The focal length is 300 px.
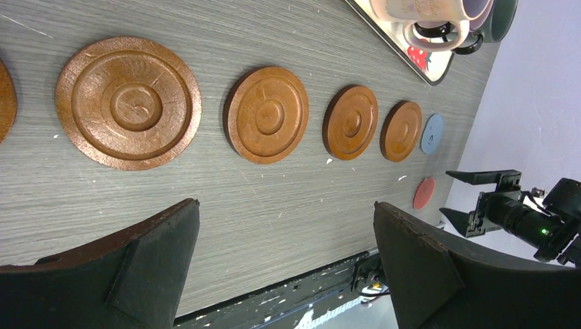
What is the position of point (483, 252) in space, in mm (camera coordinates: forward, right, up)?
(78, 52, -23)

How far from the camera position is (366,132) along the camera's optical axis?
45.8cm

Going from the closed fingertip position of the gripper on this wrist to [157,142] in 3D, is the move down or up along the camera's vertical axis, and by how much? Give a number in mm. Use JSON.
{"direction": "up", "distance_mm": 40}

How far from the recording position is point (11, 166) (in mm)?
212

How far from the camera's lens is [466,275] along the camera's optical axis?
7.0cm

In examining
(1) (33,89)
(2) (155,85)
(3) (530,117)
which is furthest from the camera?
(3) (530,117)

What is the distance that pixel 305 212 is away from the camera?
0.44 meters

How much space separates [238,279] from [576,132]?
736mm

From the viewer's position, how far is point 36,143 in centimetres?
21.7

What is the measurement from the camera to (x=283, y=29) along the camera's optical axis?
1.042 feet

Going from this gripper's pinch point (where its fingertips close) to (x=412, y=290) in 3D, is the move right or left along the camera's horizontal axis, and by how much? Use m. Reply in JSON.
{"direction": "right", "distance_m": 0.044}

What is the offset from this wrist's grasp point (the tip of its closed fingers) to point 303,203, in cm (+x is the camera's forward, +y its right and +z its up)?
(28.0, 2.1, -3.6)

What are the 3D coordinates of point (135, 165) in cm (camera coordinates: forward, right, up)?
(25.8, -13.6, 0.1)

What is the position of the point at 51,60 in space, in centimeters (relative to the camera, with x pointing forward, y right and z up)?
(20.8, -17.0, 7.5)

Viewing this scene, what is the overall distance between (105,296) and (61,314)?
13 mm

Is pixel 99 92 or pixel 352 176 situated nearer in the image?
pixel 99 92

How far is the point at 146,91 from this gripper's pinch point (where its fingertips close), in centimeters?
17.3

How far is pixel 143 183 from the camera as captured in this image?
27.6cm

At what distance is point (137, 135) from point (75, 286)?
0.21 m

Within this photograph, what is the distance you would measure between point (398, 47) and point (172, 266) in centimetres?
43.7

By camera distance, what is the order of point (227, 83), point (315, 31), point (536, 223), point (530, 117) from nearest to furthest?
point (227, 83) → point (315, 31) → point (536, 223) → point (530, 117)

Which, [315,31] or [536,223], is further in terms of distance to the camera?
[536,223]

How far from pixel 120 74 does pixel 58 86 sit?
42 millimetres

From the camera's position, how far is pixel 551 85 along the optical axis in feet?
2.10

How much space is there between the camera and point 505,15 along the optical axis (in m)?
0.46

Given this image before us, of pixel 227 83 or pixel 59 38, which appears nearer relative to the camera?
pixel 59 38

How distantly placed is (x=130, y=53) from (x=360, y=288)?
0.58m
